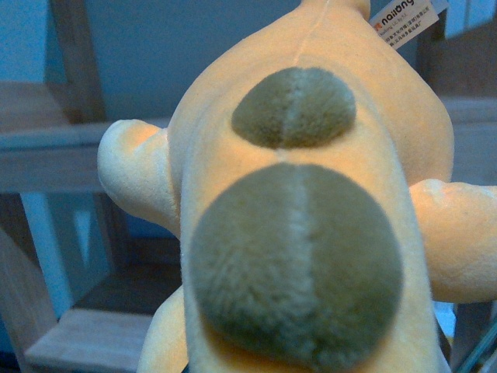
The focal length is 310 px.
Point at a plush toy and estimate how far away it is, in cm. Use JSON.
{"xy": [296, 165], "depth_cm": 6.1}
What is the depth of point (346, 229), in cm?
5.8
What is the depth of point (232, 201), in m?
0.06
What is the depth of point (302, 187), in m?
0.06
